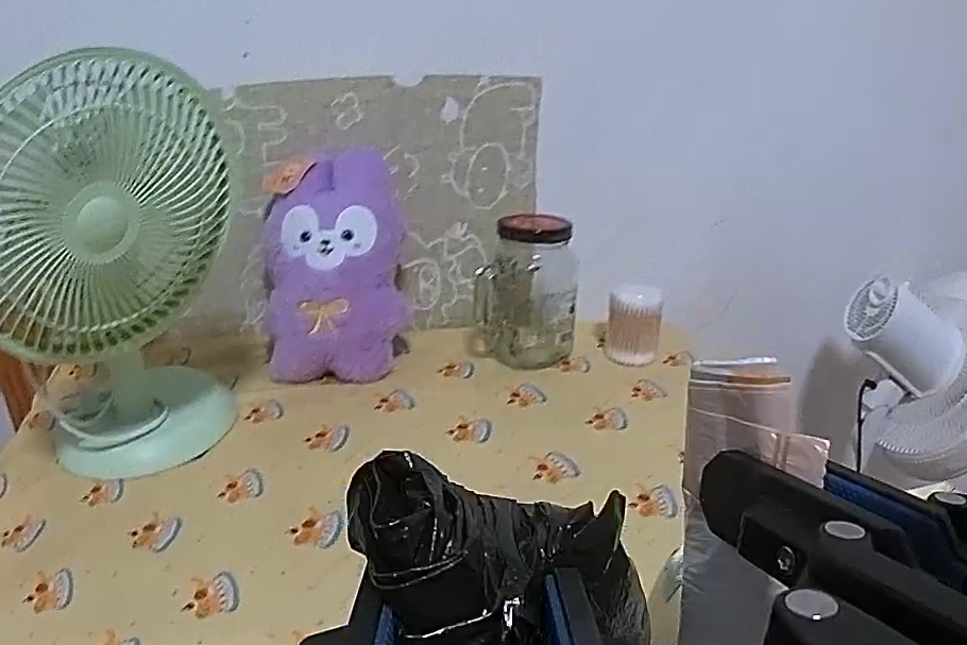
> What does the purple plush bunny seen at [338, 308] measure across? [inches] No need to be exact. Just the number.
5
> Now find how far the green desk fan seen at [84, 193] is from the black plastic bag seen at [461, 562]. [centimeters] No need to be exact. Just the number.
37
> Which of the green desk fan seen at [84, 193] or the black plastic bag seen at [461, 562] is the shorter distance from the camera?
black plastic bag
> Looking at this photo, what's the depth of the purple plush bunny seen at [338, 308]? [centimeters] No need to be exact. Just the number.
59
